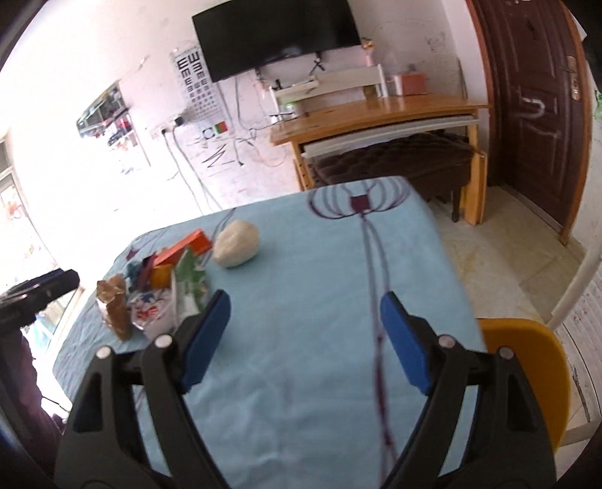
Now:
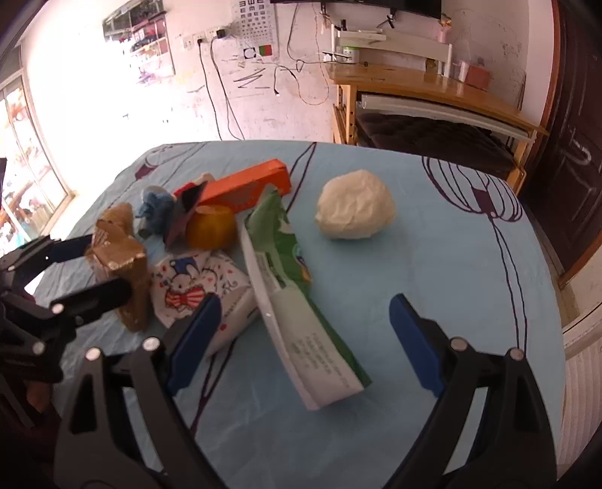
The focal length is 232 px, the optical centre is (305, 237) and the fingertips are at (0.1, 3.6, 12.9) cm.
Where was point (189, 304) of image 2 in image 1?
[149, 315]
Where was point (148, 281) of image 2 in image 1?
[126, 307]
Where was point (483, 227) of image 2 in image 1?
[349, 226]
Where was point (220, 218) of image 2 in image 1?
[165, 269]
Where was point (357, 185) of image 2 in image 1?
[230, 231]
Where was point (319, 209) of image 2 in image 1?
[213, 252]
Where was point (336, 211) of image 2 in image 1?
[219, 250]
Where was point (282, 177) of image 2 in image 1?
[202, 238]
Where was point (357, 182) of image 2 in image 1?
[230, 229]
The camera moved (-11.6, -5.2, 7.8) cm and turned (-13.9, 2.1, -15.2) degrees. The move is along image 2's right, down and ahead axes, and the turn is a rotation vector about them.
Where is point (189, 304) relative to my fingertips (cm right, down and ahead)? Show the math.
Same point in image 1: (149, 315)
Lens distortion: significant, but it mostly cancels in the depth
Without the rotation = (149, 315) rotated by (13.9, -2.1, 15.2) degrees = (134, 214)
Shift in y = 214 - 304 = -90 px
Pixels from centre = 214 - 237 = -23 px
Depth = (focal length × move down - pixels from centre × move ahead) / shift = (232 × (-5.2) - (-23) × 7.8) / (-90) = (-1206.4 - (-179.4)) / (-90) = -1027 / (-90) = 11.4 cm
Right of the camera ≈ -6.4 cm
Down from the camera ≈ 3.7 cm
From the fingertips = (right, down, depth) - fingertips = (-6.4, 3.7, 11.4) - (0.1, 3.6, 12.9) = (-6.5, 0.1, -1.5) cm
Between the fingers? no
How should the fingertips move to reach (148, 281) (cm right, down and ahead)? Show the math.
Same point in image 1: (126, 307)
Lens distortion: significant, but it mostly cancels in the depth
Without the rotation = (126, 307) rotated by (13.9, -2.1, 15.2) degrees = (111, 200)
Shift in y = 200 - 281 = -81 px
Pixels from centre = 200 - 237 = -37 px
Depth = (focal length × move down - pixels from centre × move ahead) / shift = (232 × (-5.2) - (-37) × 7.8) / (-81) = (-1206.4 - (-288.6)) / (-81) = -917.8 / (-81) = 11.3 cm
Right of the camera ≈ -9.3 cm
Down from the camera ≈ 2.7 cm
From the fingertips = (right, down, depth) - fingertips = (-9.3, 2.7, 11.3) - (0.1, 3.6, 12.9) = (-9.4, -0.9, -1.6) cm
Between the fingers? no
